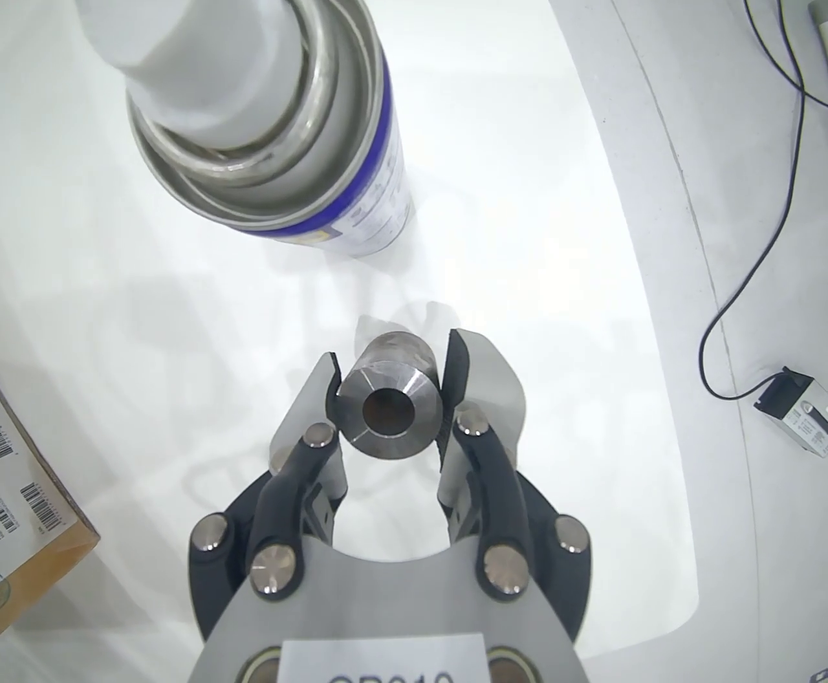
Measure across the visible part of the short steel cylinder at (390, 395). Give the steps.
Physical size ≈ 3.2 cm
Endpoints: (338, 395), (440, 395)
Apparent size = 440 − 338 = 102 px
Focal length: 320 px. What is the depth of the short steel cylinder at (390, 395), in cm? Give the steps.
Depth = focal length × physical size / apparent size = 320 × 3.2 / 102 = 10.0 cm
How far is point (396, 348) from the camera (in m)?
0.111
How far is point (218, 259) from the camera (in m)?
0.144
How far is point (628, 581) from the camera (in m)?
0.186
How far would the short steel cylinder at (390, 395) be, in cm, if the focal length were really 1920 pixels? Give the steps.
Depth = focal length × physical size / apparent size = 1920 × 3.2 / 102 = 60.2 cm
